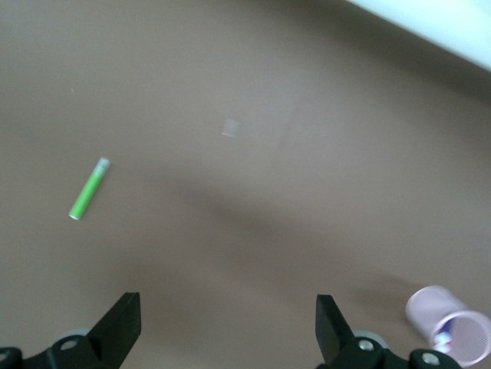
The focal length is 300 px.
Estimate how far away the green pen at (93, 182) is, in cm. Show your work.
True size ≈ 13.6 cm
Opposite edges: (73, 218), (107, 159)
Apparent size = √((107 - 73)² + (218 - 159)²) = 68 px
Distance = focal length × true size / apparent size = 300 × 13.6 / 68 = 60.0 cm
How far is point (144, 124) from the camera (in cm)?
54.4
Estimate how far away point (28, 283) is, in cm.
60.0
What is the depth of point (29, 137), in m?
0.562
